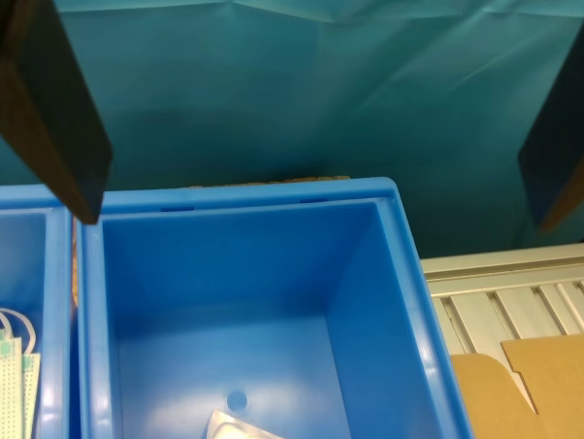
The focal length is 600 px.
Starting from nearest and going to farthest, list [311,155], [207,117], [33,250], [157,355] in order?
[33,250], [157,355], [207,117], [311,155]

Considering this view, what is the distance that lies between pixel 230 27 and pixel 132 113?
97 millimetres

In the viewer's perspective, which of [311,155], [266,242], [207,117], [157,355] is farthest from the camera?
[311,155]

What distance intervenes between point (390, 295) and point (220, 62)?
22.0 cm

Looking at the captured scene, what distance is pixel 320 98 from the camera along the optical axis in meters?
0.466

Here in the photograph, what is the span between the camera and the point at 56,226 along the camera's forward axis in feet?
0.835

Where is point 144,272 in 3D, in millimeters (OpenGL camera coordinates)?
(-77, -28, -314)

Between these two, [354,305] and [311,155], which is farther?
[311,155]

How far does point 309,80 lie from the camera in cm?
44.8

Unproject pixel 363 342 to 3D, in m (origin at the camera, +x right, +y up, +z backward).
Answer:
(0.039, -0.067, -0.327)

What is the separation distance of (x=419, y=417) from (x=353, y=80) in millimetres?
272

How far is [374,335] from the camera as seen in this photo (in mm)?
311

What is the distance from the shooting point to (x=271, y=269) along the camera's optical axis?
34.3 cm

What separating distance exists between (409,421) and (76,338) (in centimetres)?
15.1

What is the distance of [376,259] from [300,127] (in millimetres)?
212

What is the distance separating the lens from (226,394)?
1.162ft

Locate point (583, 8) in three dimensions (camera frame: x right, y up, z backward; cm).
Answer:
(21.5, 15.6, -44.6)

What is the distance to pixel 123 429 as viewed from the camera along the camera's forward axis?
0.332m

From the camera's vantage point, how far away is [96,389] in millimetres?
227

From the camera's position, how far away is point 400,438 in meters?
0.288

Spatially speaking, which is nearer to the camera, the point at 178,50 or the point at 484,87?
the point at 178,50

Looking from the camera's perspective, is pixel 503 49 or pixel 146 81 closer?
pixel 146 81

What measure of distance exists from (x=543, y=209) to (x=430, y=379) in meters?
0.144
